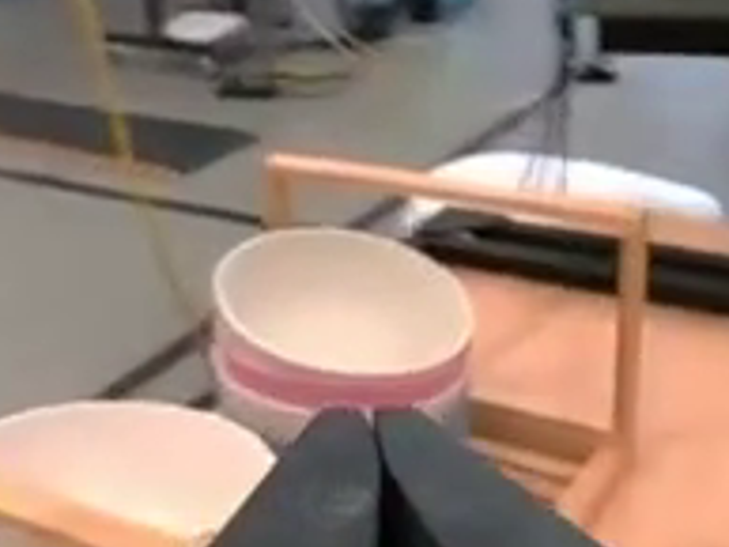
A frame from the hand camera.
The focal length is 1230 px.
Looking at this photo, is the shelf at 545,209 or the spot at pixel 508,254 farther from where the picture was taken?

The spot at pixel 508,254

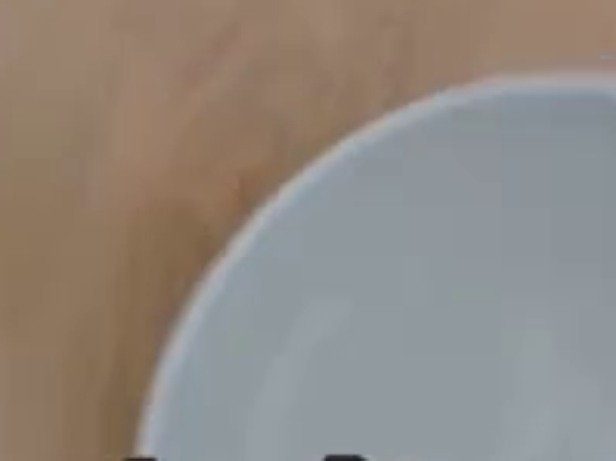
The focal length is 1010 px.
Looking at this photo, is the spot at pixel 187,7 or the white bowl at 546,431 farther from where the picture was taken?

The white bowl at 546,431

